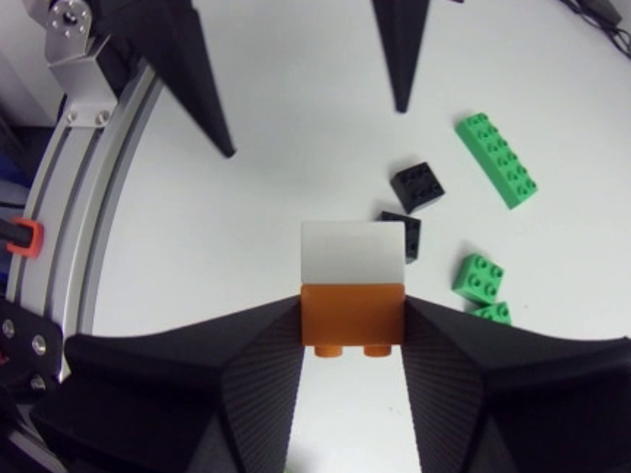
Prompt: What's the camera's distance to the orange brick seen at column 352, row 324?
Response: Looks like 9.6 centimeters.

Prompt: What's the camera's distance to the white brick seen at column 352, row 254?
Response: Looks like 9.8 centimeters.

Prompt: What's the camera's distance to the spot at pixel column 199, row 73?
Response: Looks like 11.5 centimeters.

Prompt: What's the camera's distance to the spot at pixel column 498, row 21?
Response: Looks like 37.1 centimeters.

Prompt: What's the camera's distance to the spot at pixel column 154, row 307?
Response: Looks like 22.7 centimeters.

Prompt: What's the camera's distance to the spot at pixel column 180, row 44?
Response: Looks like 10.1 centimeters.

